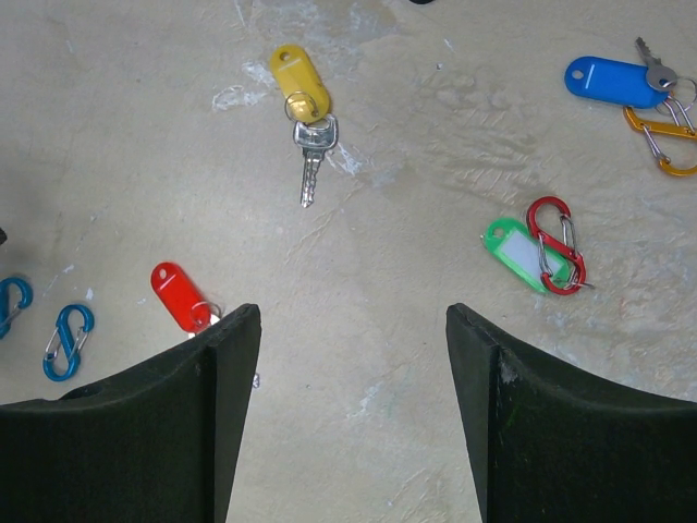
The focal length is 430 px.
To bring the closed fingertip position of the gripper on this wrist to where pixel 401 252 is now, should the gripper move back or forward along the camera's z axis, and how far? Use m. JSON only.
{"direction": "forward", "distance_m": 0.088}

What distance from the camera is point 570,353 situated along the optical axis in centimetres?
22.5

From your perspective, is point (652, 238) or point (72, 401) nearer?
point (72, 401)

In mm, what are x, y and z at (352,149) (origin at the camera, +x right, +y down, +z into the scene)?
(-2, -66, 241)

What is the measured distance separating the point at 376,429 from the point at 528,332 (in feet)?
0.33

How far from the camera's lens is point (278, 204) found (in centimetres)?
24.9

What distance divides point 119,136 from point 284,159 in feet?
0.36

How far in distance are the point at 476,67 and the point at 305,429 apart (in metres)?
0.23

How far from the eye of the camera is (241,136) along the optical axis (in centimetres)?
25.1

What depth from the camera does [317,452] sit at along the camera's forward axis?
24.8cm

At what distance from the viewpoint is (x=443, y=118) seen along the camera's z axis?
0.763 feet

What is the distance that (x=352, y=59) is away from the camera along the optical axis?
24.0cm

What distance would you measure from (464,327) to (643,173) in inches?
6.31

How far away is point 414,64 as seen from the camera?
0.769 ft

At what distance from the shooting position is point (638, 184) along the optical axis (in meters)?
0.22

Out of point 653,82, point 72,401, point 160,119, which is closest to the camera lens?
point 72,401

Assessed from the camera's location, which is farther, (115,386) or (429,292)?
(429,292)

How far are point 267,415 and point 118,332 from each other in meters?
0.11

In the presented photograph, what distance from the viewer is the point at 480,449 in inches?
4.40

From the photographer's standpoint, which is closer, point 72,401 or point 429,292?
point 72,401

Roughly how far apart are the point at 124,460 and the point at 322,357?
0.18 m

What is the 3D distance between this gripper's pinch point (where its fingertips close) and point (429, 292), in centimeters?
9.6

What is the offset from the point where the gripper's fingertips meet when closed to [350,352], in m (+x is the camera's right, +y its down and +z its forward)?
(-0.002, 0.033, 0.094)

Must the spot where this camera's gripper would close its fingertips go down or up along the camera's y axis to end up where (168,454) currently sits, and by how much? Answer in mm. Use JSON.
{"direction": "down", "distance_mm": 18}

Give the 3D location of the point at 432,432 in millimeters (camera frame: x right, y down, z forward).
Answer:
(43, 92, 237)

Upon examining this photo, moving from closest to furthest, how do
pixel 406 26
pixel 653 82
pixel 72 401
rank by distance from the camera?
pixel 72 401 < pixel 653 82 < pixel 406 26

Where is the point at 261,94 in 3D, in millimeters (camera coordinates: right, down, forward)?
(-55, -101, 249)
